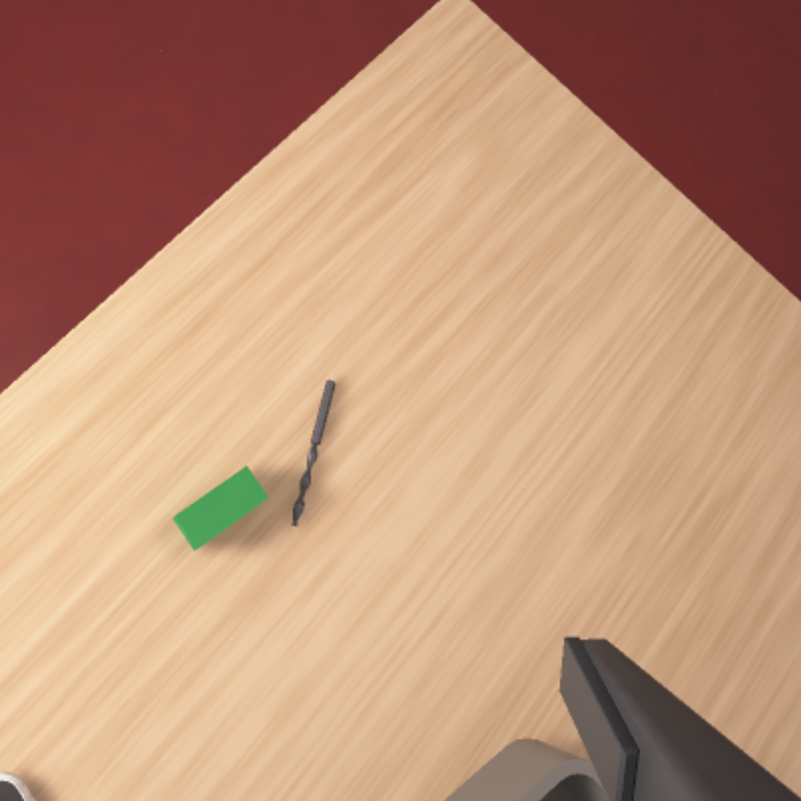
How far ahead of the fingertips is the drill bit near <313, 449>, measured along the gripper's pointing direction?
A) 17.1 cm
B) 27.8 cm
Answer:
B)
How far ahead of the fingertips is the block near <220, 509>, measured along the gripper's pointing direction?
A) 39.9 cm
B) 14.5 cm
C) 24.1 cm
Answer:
C)
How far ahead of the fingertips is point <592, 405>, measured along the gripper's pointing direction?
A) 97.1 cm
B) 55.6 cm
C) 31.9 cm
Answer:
C)
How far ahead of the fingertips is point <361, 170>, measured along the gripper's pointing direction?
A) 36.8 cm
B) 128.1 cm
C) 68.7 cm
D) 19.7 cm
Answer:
A)
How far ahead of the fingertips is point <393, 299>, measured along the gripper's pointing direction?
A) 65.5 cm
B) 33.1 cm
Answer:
B)
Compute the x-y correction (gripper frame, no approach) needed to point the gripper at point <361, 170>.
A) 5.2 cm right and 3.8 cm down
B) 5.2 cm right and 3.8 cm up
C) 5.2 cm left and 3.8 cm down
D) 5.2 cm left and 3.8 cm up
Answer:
B)
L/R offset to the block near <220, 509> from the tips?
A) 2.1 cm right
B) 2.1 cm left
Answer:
B)
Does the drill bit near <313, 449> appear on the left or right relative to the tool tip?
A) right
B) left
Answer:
A)
